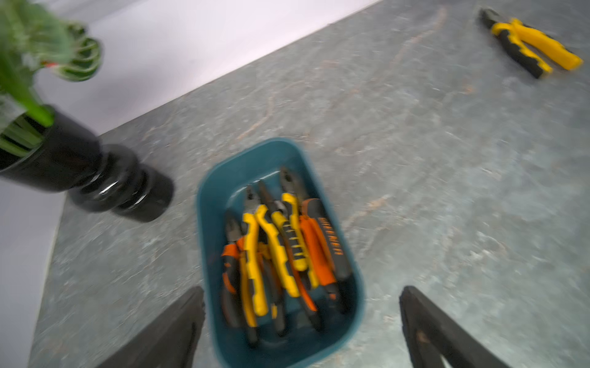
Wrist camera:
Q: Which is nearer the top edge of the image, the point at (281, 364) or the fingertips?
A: the fingertips
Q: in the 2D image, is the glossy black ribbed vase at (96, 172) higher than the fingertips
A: yes
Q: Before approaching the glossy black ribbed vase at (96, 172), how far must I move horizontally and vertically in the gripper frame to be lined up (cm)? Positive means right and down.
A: (-27.2, 2.7)
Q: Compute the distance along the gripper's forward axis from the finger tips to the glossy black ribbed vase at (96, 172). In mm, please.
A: 192
